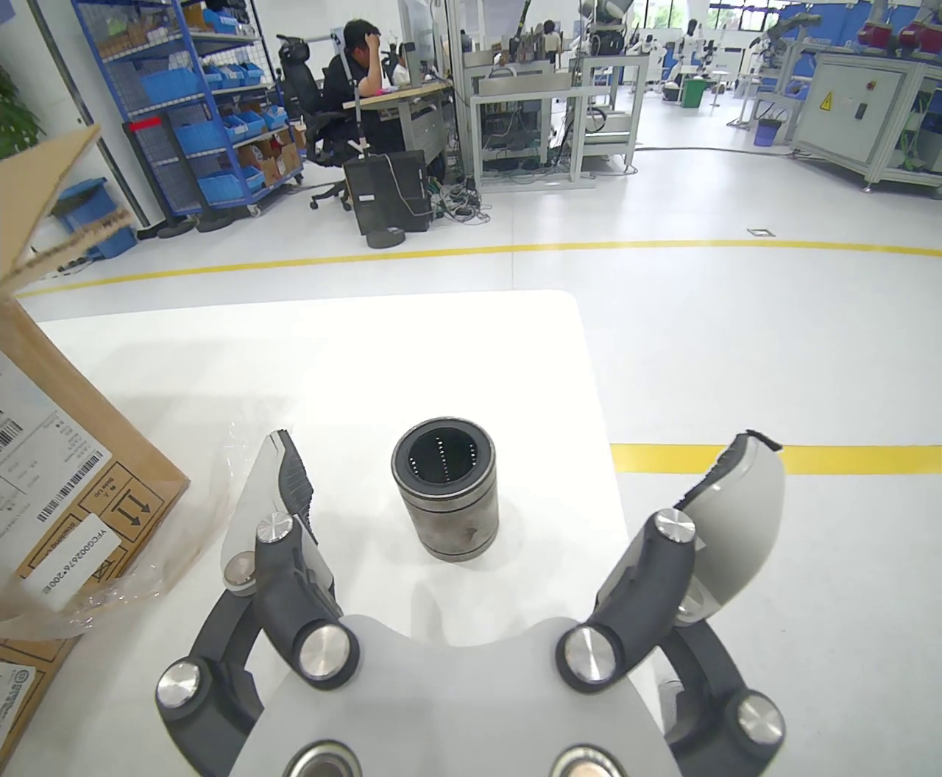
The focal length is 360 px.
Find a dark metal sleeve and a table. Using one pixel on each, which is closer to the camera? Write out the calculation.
Dark metal sleeve: at (444, 489), depth ≈ 16.5 cm
Table: at (411, 353), depth ≈ 35.9 cm
Comparison: 16.5 < 35.9
Closer to the camera: dark metal sleeve
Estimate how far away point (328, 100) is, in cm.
253.6
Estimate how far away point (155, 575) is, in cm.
20.4
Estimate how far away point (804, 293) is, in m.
1.412
